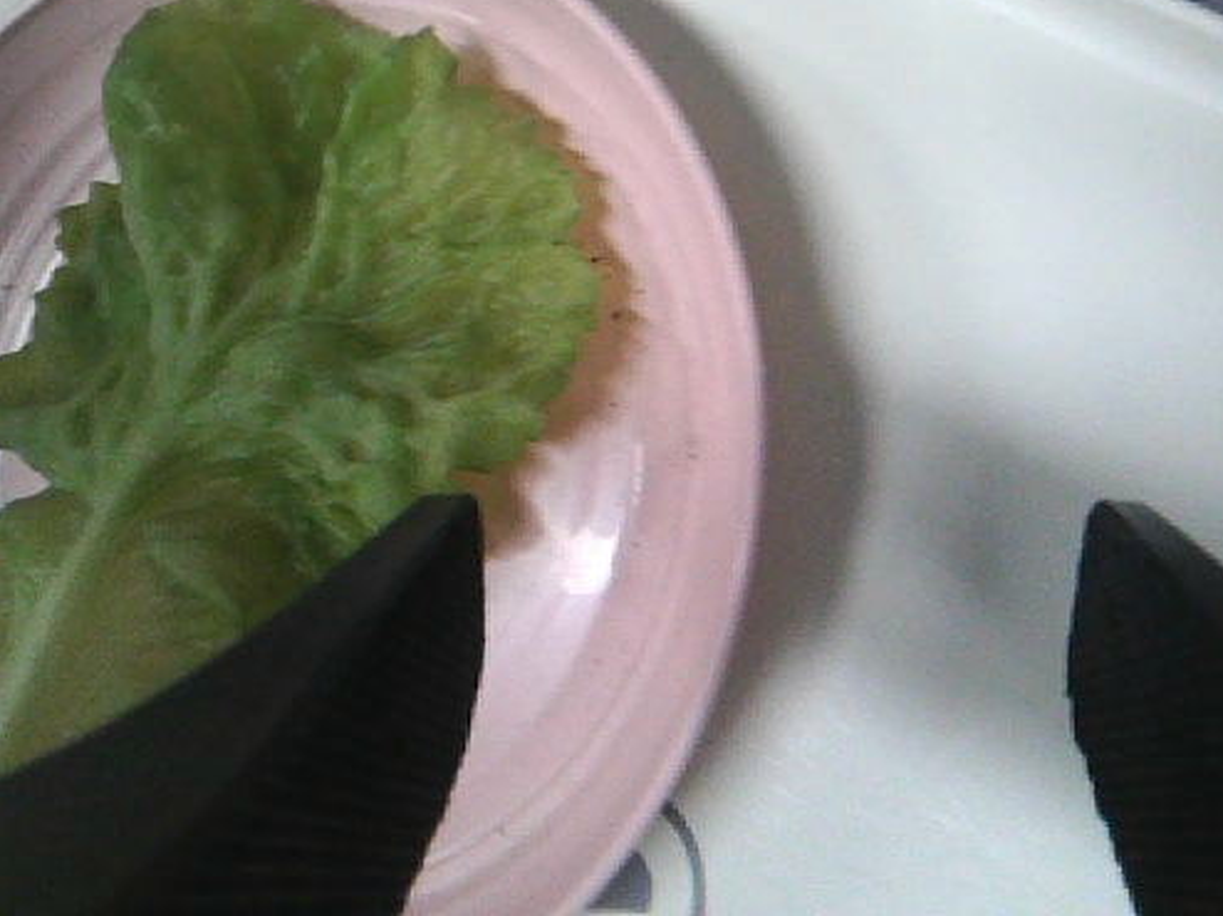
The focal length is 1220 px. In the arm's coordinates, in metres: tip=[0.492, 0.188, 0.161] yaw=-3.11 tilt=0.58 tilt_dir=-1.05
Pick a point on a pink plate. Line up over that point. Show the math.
Pink plate: at (620, 583)
Where the gripper would land: (932, 536)
Offset right in the image ~ -0.056 m
Offset up in the image ~ -0.010 m
Image right, in the arm's axes = (cos(yaw), sin(yaw)) = (cos(-3.11), sin(-3.11)) = (-1.000, -0.032)
Image up, in the arm's axes = (-sin(yaw), cos(yaw)) = (0.032, -1.000)
Move = offset right * image right + offset up * image up = -0.056 * (-1.000, -0.032) + (-0.010) * (0.032, -1.000) = (0.056, 0.012) m
Target = tip + move = (0.492, 0.188) + (0.056, 0.012) = (0.548, 0.200) m
Length of the move = sqrt(0.056**2 + 0.012**2) = 0.057 m
Lined up already (within 0.02 m)? 0.057 >= 0.02, so no
